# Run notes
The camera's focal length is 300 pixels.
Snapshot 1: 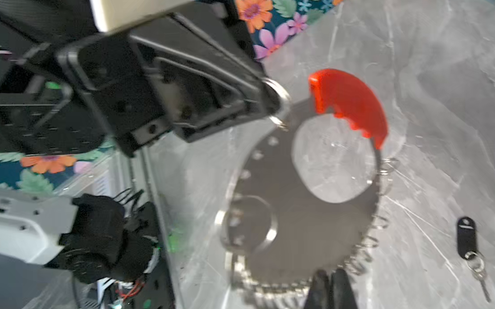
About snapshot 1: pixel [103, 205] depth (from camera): 482 millimeters
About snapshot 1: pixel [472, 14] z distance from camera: 454 millimeters
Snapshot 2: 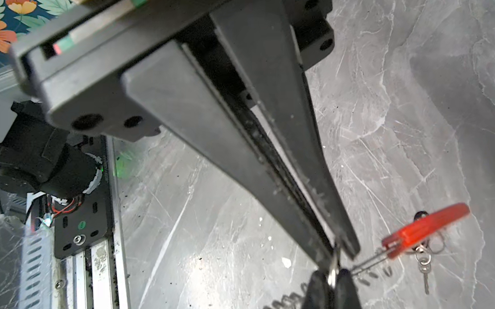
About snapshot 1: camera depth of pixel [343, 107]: 141 millimeters
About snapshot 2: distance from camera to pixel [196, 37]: 91 millimeters
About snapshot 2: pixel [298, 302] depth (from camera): 82 millimeters
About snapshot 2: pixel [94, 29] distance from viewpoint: 95 millimeters
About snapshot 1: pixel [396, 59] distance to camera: 496 millimeters
